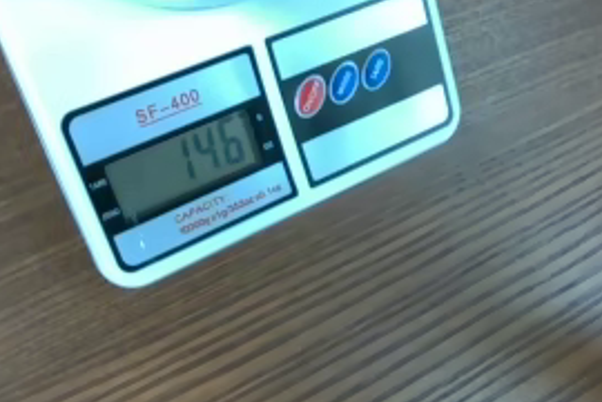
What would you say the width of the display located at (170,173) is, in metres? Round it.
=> I'd put it at 0.02 metres.
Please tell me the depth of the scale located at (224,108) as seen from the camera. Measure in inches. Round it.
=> It's 10 inches away.
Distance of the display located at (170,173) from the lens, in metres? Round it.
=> Approximately 0.24 metres.
